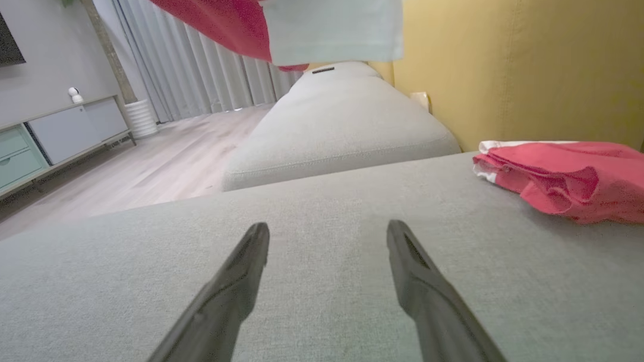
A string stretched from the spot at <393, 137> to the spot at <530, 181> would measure 39.2 centimetres.
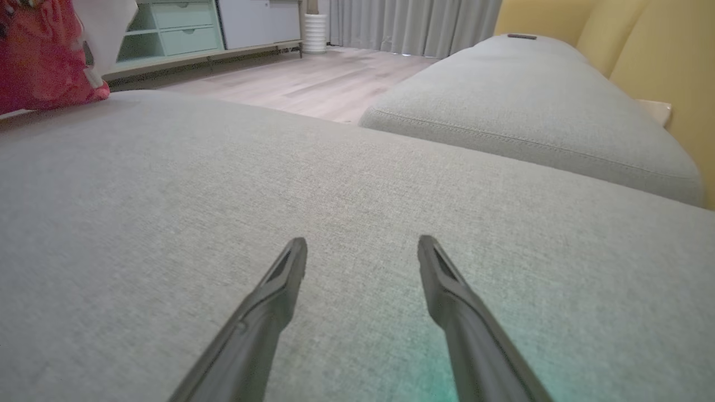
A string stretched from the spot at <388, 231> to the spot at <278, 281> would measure 7.8 centimetres.
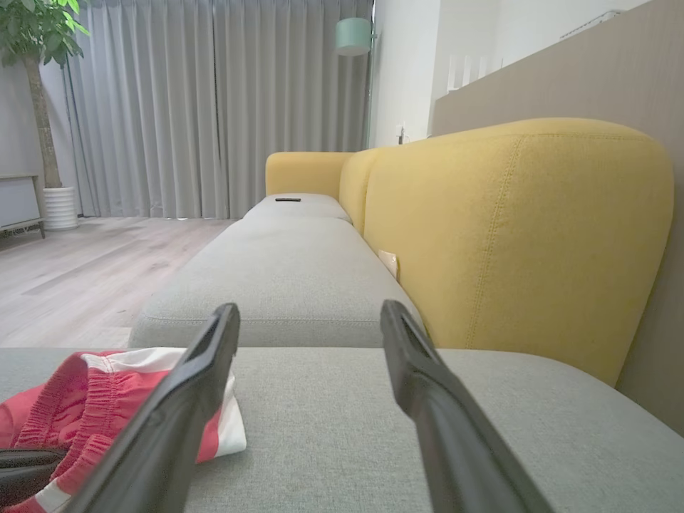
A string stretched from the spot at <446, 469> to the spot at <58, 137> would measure 429.1 centimetres.
